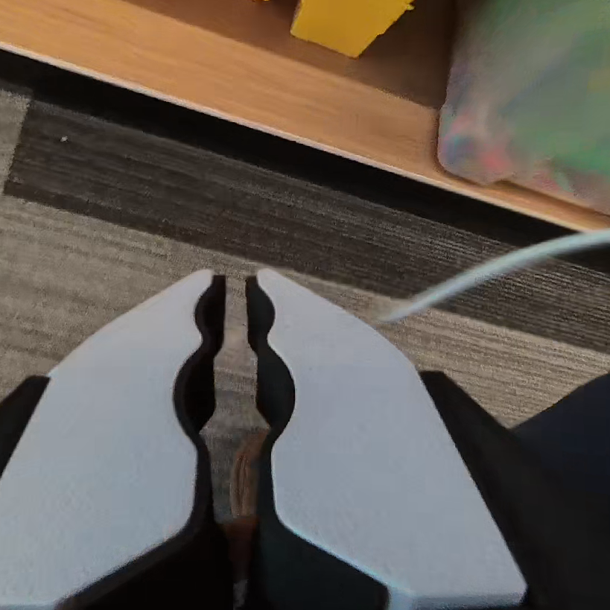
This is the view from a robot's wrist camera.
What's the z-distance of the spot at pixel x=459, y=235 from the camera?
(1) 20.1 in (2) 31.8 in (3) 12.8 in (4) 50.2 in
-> 2
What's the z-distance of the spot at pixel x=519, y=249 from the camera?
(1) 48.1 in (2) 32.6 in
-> 2
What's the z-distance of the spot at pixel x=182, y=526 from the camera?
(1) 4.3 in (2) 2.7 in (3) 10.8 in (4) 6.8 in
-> 2
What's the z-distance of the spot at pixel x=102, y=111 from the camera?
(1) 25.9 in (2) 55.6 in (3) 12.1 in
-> 1
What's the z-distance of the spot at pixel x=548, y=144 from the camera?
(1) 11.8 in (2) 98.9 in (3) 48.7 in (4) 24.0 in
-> 4
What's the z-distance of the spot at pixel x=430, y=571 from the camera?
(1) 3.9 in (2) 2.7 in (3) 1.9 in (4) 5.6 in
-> 2
